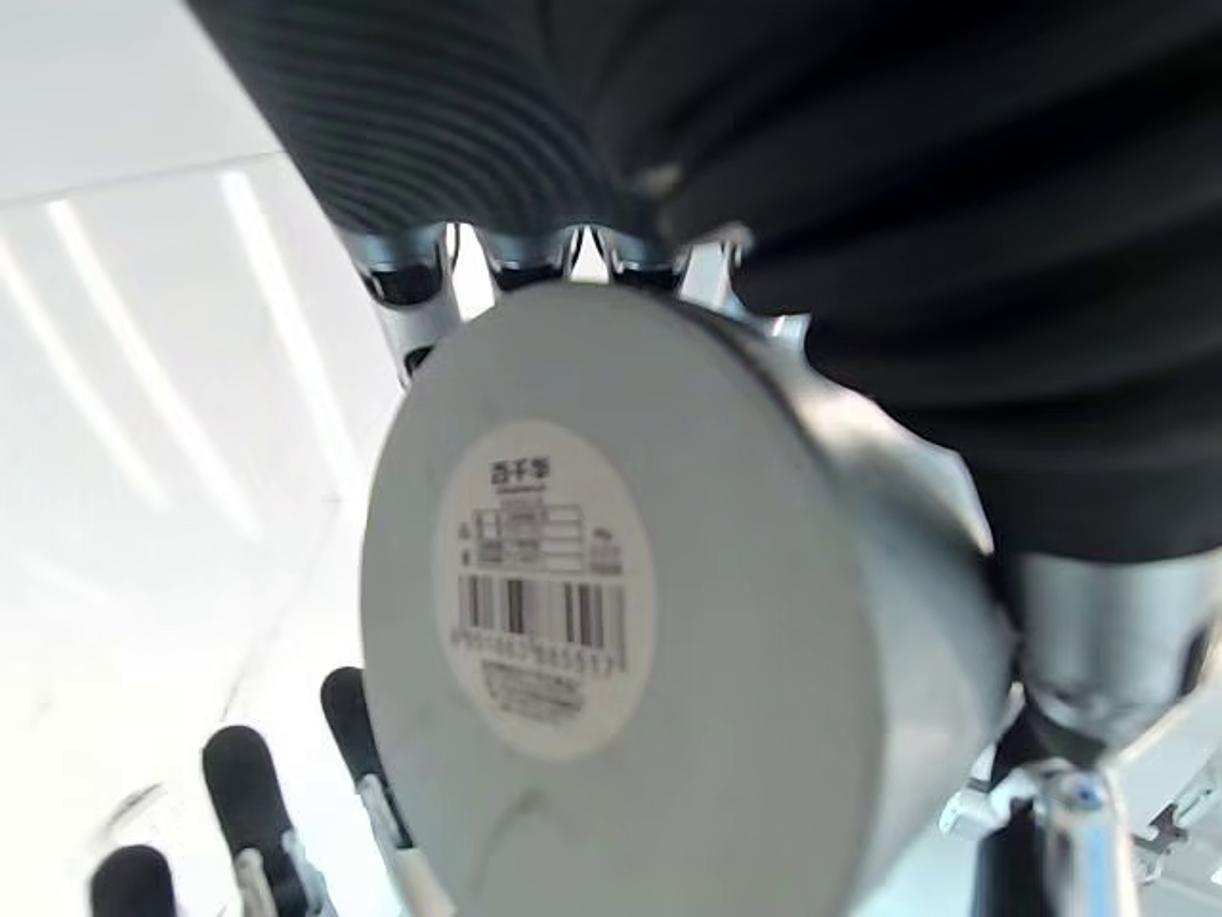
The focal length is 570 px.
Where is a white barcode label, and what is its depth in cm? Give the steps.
Pixel: (545, 587)
Opposite edges: (546, 423), (546, 759)
Span in pixels = 759 - 423 = 336 px
Physical span: about 4.7 cm
Distance = focal length * physical span / span in pixels = 570 * 4.7 / 336 = 8.0 cm
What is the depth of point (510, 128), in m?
0.067
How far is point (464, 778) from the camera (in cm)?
9.2
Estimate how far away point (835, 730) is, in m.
0.058
